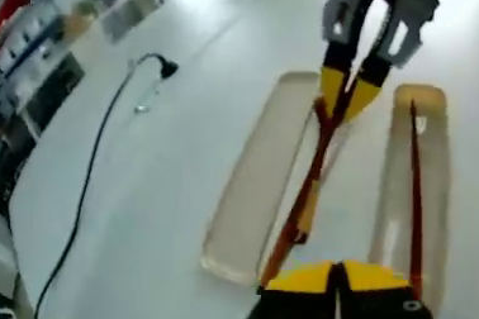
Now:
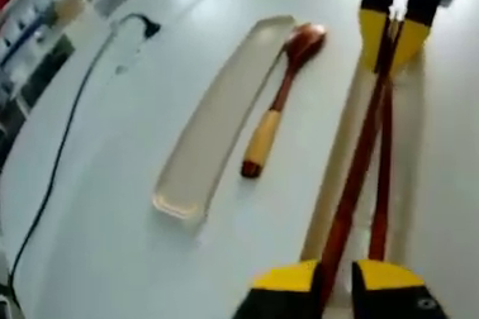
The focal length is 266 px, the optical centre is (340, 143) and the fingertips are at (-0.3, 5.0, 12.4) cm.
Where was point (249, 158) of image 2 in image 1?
[295, 225]
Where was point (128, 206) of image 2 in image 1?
[171, 263]
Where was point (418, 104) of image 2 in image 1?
[444, 150]
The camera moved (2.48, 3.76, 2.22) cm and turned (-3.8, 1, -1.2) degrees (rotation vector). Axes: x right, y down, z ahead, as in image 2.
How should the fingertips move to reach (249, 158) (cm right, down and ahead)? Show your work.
Same point in image 1: (295, 225)
Lens distortion: small
With the camera's turn undone = (295, 225) rotated by (3.8, -1, 1.2) degrees = (290, 205)
Shift in y = 205 − 158 = 47 px
Pixels from centre = 205 − 143 = 62 px
Depth = (focal length × move down − pixels from centre × move ahead) / shift = (266 × 3.76 − 62 × 2.22) / 47 = (1000.16 − 137.64) / 47 = 862.52 / 47 = 18.4 cm
Right of the camera ≈ -6.6 cm
Down from the camera ≈ 1.1 cm
From the fingertips = (right, down, depth) − fingertips = (-6.6, 1.1, 18.4) − (-0.3, 5.0, 12.4) = (-6.3, -3.9, 6.0) cm
Between the fingers? no
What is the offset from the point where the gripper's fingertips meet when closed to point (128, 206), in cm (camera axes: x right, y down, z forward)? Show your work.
Same point in image 1: (171, 263)
Lens distortion: too large to triangulate
Depth by eye ≈ 17.1 cm
Right of the camera ≈ -18.4 cm
Down from the camera ≈ 5.5 cm
From the fingertips = (right, down, depth) − fingertips = (-18.4, 5.5, 17.1) − (-0.3, 5.0, 12.4) = (-18.1, 0.5, 4.7) cm
Between the fingers? no
